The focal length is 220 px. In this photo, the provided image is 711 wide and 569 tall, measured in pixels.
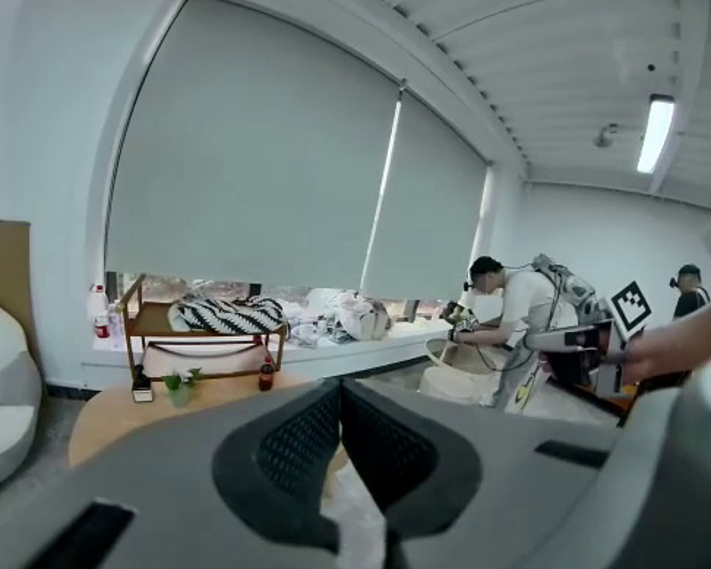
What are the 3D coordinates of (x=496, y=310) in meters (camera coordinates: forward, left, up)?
(3.225, -2.243, -0.434)

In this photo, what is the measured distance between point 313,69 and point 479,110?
65.49 inches

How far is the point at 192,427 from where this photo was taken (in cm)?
5.8

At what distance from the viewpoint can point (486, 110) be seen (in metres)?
1.767

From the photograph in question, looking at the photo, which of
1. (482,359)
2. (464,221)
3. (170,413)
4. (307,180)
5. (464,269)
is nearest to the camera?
(170,413)

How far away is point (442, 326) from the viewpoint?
8.159ft

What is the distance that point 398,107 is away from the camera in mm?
1525

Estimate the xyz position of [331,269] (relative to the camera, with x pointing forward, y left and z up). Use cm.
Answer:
(159.3, 17.5, 10.6)

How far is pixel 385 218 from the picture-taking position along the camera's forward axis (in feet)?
5.741

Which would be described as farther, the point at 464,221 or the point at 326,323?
the point at 464,221

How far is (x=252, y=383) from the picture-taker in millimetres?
867

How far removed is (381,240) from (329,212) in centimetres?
51.8

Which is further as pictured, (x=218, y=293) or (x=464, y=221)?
(x=464, y=221)

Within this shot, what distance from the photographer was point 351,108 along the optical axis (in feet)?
4.316

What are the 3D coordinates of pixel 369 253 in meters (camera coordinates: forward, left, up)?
(1.760, -0.113, 0.246)

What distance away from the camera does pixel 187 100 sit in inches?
30.50

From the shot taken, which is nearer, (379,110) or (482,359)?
(379,110)

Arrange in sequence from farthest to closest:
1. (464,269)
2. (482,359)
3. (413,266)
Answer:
(464,269) > (413,266) > (482,359)

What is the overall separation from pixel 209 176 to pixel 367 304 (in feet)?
4.455

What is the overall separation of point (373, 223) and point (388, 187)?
0.317m

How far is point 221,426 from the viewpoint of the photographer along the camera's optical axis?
62mm

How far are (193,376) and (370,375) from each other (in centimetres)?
153.6

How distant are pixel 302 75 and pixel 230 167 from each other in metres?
0.787
